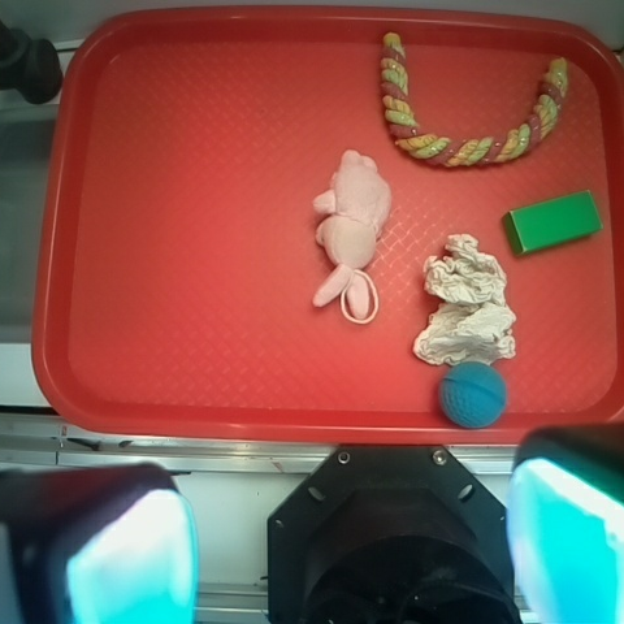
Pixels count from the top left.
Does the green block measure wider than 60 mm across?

no

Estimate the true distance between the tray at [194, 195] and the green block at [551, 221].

242 mm

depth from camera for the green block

284 mm

